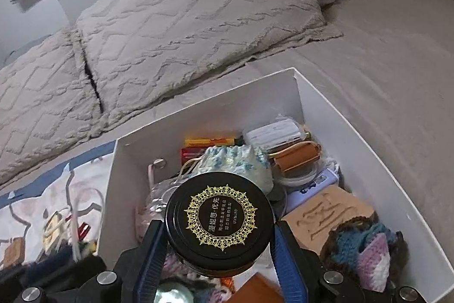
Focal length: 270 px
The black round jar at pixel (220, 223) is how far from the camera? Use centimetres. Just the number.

11.1

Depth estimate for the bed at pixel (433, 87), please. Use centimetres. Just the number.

35.0

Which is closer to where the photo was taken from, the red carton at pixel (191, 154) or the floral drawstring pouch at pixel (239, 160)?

floral drawstring pouch

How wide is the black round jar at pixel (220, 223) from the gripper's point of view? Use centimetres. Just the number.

4.7

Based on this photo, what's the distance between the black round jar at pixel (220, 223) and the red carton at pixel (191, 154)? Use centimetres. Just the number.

22.3

